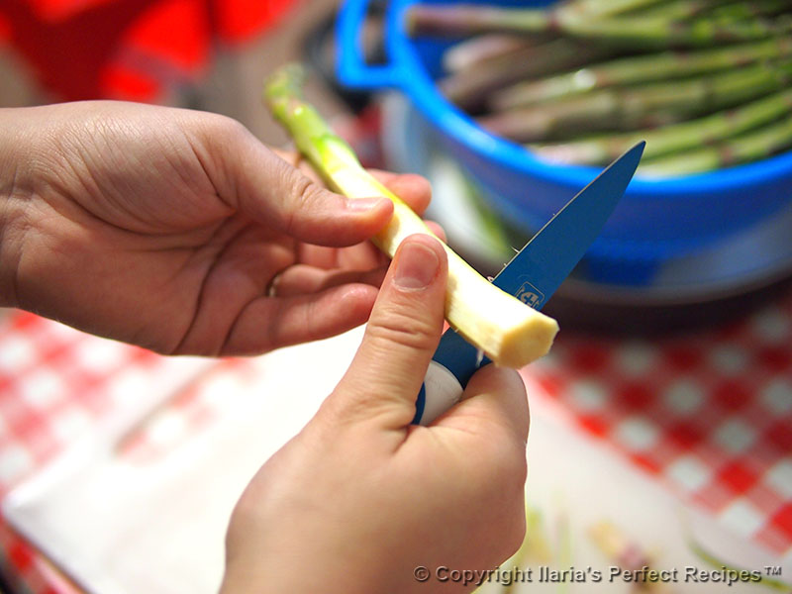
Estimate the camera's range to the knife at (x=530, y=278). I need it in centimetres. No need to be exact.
The depth is 28 centimetres.
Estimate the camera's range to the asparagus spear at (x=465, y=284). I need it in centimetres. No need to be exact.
The depth is 27 centimetres.
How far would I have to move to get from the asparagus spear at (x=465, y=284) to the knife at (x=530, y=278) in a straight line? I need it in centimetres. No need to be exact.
The distance is about 2 centimetres.
